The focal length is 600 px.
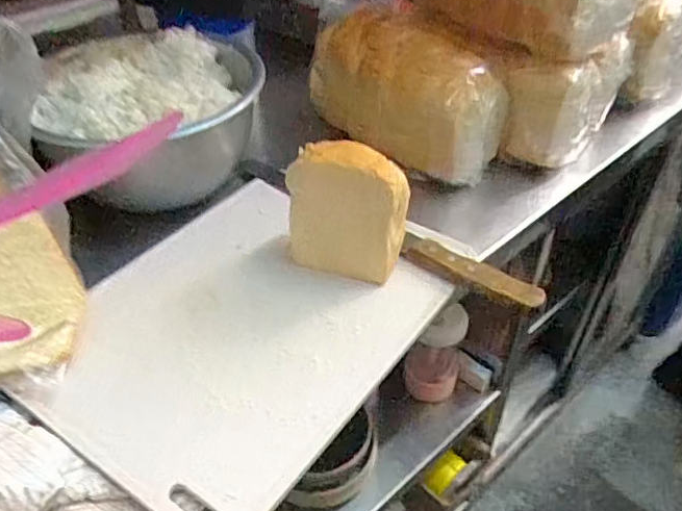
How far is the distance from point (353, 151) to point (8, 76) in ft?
0.859

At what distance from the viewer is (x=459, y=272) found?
1.727 feet

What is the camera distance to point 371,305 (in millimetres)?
525

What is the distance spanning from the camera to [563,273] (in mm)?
1052

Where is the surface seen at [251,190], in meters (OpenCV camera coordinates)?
(-0.092, -0.066, 0.627)

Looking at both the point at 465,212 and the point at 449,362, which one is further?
the point at 449,362

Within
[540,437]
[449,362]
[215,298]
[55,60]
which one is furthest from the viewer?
[540,437]

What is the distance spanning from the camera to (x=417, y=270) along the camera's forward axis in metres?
0.549

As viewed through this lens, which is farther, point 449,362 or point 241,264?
point 449,362

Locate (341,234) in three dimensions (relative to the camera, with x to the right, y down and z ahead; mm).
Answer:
(0, -18, 518)

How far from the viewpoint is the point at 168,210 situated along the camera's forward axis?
0.579 meters

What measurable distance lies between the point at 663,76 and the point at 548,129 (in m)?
0.281

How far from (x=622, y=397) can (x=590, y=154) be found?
0.977m

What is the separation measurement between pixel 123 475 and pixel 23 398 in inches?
4.26

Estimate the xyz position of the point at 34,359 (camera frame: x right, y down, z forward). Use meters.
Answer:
(-0.223, 0.076, 0.438)

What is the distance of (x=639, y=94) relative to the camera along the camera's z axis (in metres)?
0.786

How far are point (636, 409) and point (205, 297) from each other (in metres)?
1.282

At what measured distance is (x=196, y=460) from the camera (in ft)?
1.334

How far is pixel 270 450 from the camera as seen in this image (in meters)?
0.412

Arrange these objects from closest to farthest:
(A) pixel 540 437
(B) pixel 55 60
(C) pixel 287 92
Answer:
1. (B) pixel 55 60
2. (C) pixel 287 92
3. (A) pixel 540 437

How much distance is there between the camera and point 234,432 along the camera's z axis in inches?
16.71

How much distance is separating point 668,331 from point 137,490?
162.1 centimetres
